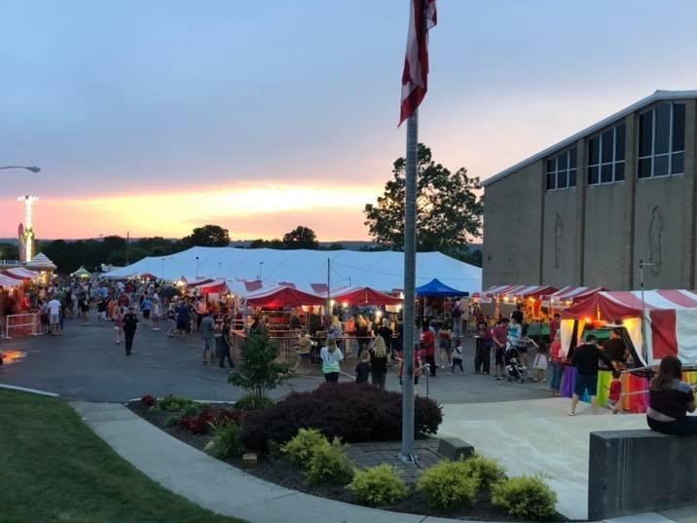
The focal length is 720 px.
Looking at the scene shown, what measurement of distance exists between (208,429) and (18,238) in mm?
55842

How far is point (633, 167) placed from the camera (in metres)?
29.8

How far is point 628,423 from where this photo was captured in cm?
1249

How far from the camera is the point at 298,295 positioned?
23371 mm

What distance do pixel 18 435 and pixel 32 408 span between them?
252 cm

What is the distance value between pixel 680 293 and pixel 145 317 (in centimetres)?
2719

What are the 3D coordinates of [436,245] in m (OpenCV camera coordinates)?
(8.57, -1.52, 71.22)

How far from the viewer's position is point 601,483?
697 cm

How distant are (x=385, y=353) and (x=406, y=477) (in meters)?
7.38

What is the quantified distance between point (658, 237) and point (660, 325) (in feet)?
41.7

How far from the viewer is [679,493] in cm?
727

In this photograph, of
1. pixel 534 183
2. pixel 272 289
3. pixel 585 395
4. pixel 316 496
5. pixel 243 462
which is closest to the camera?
pixel 316 496

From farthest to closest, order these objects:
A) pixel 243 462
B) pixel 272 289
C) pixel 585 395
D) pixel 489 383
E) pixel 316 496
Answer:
pixel 272 289 > pixel 489 383 > pixel 585 395 > pixel 243 462 > pixel 316 496

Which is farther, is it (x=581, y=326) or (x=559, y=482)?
(x=581, y=326)

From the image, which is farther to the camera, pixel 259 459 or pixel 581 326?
pixel 581 326

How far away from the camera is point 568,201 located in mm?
34382

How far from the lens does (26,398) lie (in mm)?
13841

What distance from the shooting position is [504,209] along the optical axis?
39479 mm

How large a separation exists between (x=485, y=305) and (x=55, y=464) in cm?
3316

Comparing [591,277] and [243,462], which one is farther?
[591,277]

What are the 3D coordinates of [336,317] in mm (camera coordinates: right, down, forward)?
(-434, 1974, 25281)

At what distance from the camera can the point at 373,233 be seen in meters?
72.0

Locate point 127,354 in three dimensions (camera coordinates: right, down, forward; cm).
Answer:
(-704, 294, 2266)
